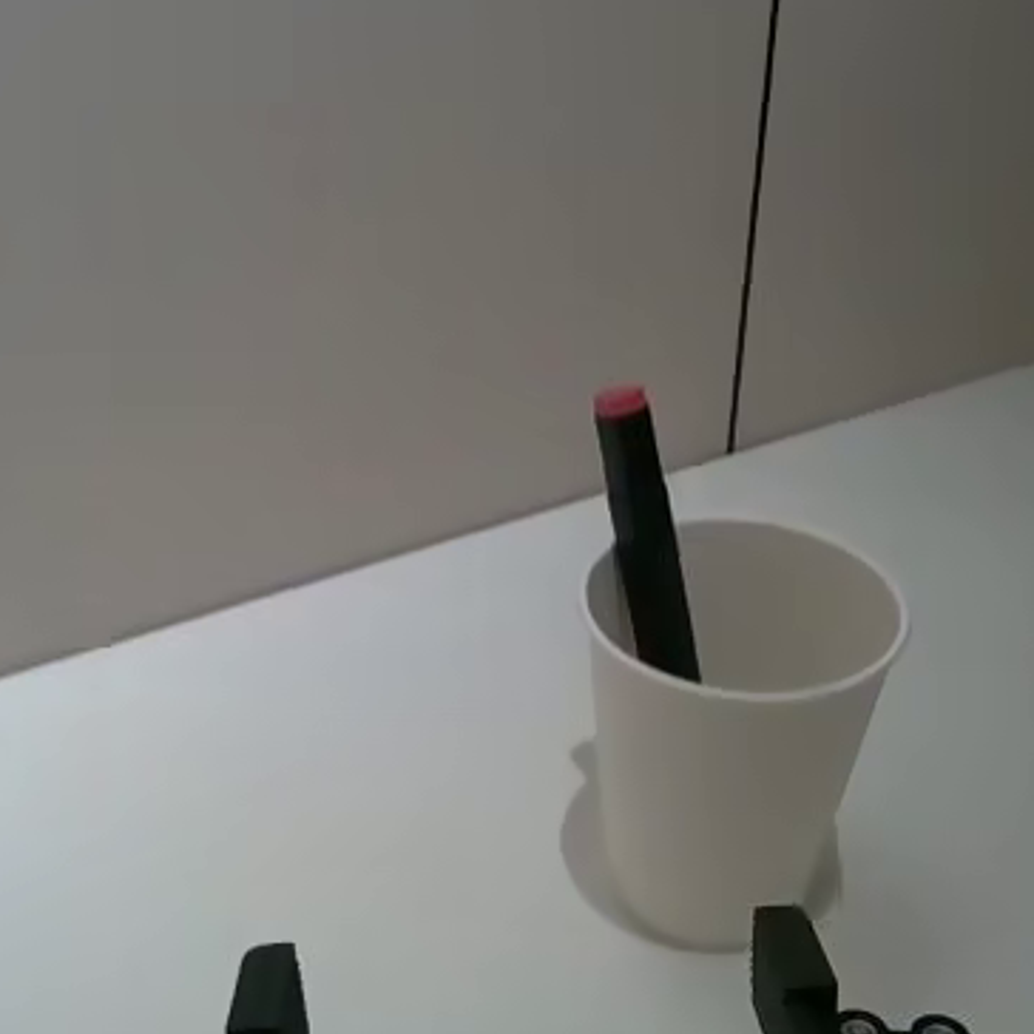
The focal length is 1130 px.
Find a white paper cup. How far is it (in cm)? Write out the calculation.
Pixel: (722, 771)
Edges: (597, 734), (864, 734)
Apparent span = 864 - 597 = 267 px
Actual span ≈ 6.5 cm
Distance = focal length · actual span / apparent span = 1130 · 6.5 / 267 = 27.5 cm
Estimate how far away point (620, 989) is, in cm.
29.5
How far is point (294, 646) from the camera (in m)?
0.410
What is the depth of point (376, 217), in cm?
39.3
